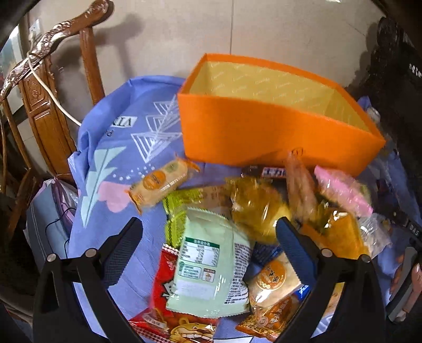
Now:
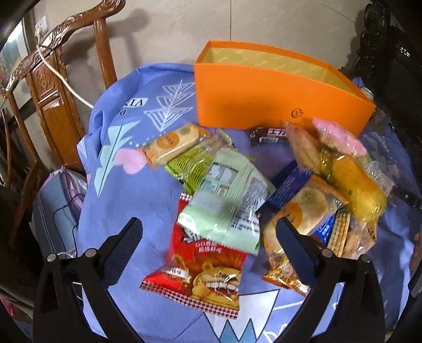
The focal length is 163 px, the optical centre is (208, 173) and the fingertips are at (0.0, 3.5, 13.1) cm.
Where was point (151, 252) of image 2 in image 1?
[134, 295]
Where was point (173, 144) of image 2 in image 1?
[160, 183]
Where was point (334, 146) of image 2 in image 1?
[337, 201]
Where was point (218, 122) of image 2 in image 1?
[209, 157]
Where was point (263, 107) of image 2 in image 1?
[260, 144]
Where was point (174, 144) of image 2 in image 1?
[161, 183]
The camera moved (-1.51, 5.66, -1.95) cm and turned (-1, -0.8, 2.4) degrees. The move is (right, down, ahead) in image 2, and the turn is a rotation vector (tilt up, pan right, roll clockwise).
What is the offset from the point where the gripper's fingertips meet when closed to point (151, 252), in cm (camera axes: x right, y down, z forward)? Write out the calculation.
In image 1: (134, 295)
Lens distortion: too large to triangulate
Depth ≈ 16.0 cm
Right of the camera ≈ -6.5 cm
Down from the camera ≈ 8.9 cm
Offset = (right, down, depth) − fingertips = (-6.5, 8.9, 16.0) − (0.0, 3.5, 13.1) = (-6.5, 5.4, 2.9) cm
Is that point where the fingertips would close? no
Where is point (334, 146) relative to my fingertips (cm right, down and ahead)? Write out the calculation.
In image 1: (337, 201)
Lens distortion: too large to triangulate
Depth ≈ 15.6 cm
Right of the camera ≈ 15.7 cm
Down from the camera ≈ -3.5 cm
Offset = (right, down, depth) − fingertips = (15.7, -3.5, 15.6) − (0.0, 3.5, 13.1) = (15.7, -7.0, 2.5) cm
Is that point where the fingertips would close? no
